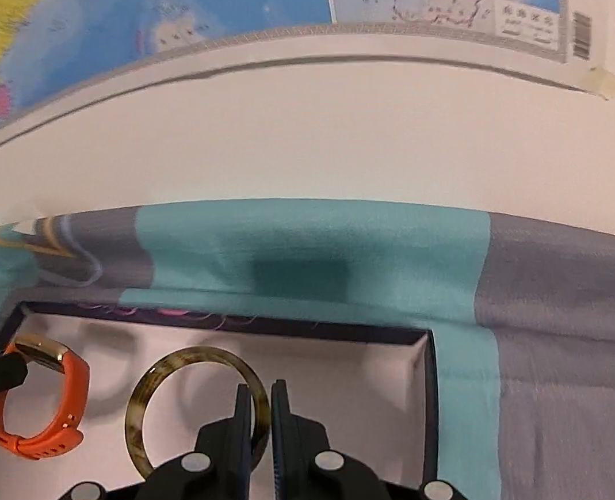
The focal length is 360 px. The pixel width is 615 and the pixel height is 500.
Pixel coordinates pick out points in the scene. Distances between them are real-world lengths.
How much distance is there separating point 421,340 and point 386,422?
0.045 m

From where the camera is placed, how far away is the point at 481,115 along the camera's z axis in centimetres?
17.9

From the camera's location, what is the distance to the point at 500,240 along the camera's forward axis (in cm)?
20.6

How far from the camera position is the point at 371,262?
0.234m

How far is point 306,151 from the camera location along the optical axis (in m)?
0.218

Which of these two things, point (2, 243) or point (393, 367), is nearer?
point (393, 367)

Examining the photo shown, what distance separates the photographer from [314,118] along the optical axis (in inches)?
8.00

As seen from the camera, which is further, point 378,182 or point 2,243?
point 2,243

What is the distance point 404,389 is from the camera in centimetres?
17.1

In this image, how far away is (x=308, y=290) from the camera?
0.256 meters

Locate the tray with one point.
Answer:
(428,399)

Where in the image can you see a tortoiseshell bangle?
(141, 403)

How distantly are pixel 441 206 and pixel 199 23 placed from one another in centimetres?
18.6

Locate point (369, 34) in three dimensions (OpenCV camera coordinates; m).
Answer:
(0.037, -0.118, 0.164)

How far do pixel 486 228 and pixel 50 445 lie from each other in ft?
0.877

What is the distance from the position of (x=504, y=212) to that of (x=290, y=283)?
16.2 cm

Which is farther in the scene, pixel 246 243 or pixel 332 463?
pixel 246 243

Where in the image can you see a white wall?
(313, 140)

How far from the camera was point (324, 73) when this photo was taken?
7.25 inches

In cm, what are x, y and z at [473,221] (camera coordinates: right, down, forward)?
(10.7, -2.1, 21.1)
